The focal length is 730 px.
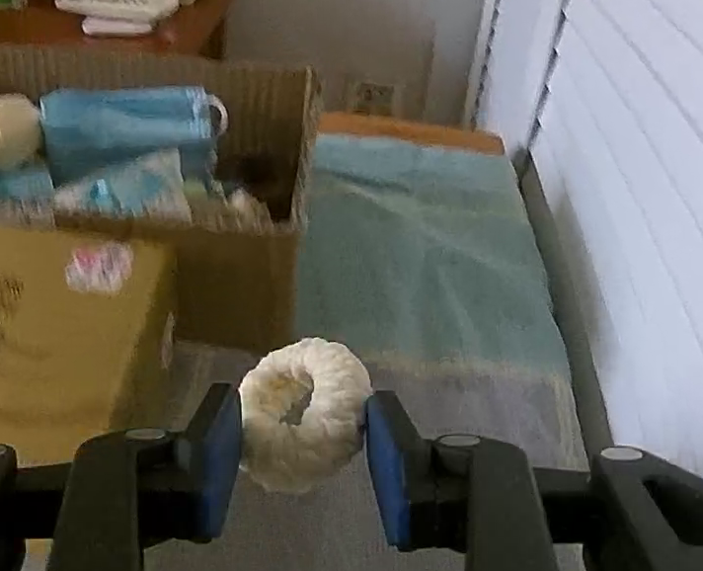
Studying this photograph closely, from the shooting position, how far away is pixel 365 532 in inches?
9.10

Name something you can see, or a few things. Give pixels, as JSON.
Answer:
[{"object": "cardboard box", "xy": [54, 191]}, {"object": "cream scrunchie", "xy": [306, 413]}]

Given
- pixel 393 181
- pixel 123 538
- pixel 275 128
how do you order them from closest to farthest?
1. pixel 123 538
2. pixel 275 128
3. pixel 393 181

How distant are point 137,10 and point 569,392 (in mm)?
600

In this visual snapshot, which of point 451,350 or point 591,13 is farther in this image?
point 591,13

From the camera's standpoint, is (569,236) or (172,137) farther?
(569,236)

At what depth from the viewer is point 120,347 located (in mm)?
212

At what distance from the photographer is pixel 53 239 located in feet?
0.807

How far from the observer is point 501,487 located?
8.5 cm

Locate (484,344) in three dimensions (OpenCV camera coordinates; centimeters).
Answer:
(5.7, 2.5, 31.0)

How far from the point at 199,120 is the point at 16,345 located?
166mm

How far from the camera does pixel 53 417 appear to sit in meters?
0.187

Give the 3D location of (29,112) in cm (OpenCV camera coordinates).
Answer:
(-15.4, -8.2, 32.2)

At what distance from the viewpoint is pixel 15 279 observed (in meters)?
0.227

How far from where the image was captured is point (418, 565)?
0.225m

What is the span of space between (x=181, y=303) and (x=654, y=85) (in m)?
0.217

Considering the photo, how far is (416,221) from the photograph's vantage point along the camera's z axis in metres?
0.379

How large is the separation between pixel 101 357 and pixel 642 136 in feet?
0.777
